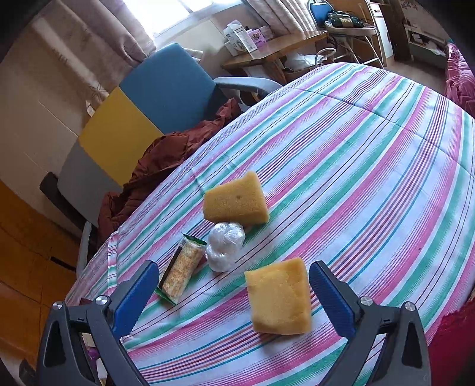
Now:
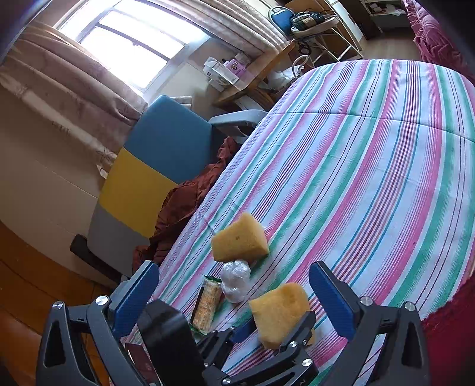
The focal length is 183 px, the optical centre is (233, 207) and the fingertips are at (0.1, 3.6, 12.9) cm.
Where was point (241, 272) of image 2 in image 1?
[235, 237]
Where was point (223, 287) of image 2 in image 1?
[208, 250]
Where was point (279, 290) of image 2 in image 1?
[284, 264]
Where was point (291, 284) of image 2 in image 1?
[298, 260]
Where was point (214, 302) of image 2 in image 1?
[192, 267]
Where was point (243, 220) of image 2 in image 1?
[250, 180]
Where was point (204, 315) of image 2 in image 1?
[178, 280]
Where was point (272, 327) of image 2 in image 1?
[270, 307]
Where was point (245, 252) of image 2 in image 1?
[243, 215]
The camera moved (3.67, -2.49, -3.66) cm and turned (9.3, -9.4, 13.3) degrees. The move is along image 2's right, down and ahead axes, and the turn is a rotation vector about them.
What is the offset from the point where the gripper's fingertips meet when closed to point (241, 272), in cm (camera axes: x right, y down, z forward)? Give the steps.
Same point in image 1: (235, 237)
Lens distortion: small
Corrected for the turn = (235, 237) rotated by (-9.3, 9.4, -13.3) degrees = (277, 264)
Shift in x = 277 − 241 = 36 px
Pixels from centre = 277 − 233 = 44 px
Depth = (focal length × move right − pixels from centre × move ahead) / shift = (183 × 3.67 − 44 × (-3.66)) / 36 = (671.61 − (-161.04)) / 36 = 832.65 / 36 = 23.1 cm
Right of the camera ≈ 1.1 cm
Down from the camera ≈ 8.7 cm
From the fingertips = (right, down, depth) − fingertips = (1.1, 8.7, 23.1) − (0.1, 3.6, 12.9) = (1.0, 5.1, 10.2) cm
Would the fingertips close on that exact spot? no
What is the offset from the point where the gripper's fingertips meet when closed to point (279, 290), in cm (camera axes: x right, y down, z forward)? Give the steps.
Same point in image 1: (284, 264)
Lens distortion: significant, but it mostly cancels in the depth
Corrected for the turn = (284, 264) rotated by (-9.3, 9.4, -13.3) degrees = (340, 285)
Shift in x = 340 − 279 = 61 px
Pixels from centre = 340 − 233 = 107 px
Depth = (focal length × move right − pixels from centre × move ahead) / shift = (183 × 3.67 − 107 × (-3.66)) / 61 = (671.61 − (-391.62)) / 61 = 1063.23 / 61 = 17.4 cm
Right of the camera ≈ 4.9 cm
Down from the camera ≈ 8.7 cm
From the fingertips = (right, down, depth) − fingertips = (4.9, 8.7, 17.4) − (0.1, 3.6, 12.9) = (4.8, 5.1, 4.5) cm
Would the fingertips close on that exact spot? no
